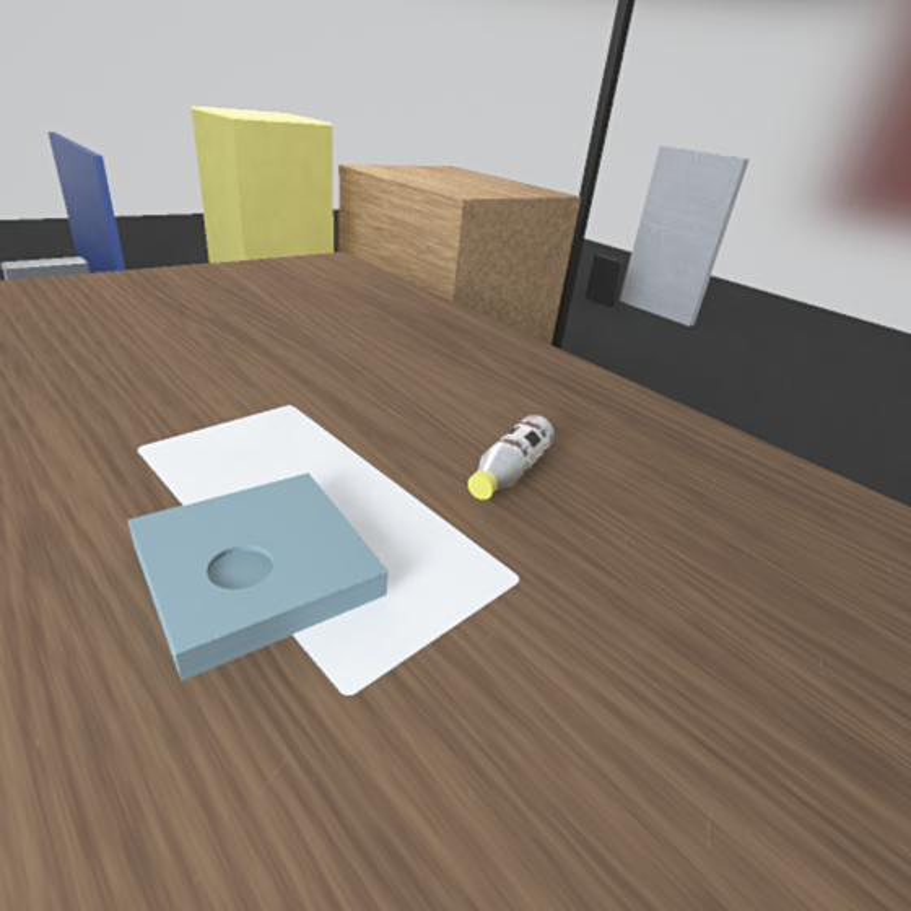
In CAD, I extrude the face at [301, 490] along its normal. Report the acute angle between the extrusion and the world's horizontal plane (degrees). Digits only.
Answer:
90
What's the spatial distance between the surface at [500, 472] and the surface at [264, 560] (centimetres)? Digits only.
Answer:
27
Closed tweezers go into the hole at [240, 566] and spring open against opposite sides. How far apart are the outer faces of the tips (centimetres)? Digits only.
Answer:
5
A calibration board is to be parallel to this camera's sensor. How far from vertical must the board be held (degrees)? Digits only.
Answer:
32
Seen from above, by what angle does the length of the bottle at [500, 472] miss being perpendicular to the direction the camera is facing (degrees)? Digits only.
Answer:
59
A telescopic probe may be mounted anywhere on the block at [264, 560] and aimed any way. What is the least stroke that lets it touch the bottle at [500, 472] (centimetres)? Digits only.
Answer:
15
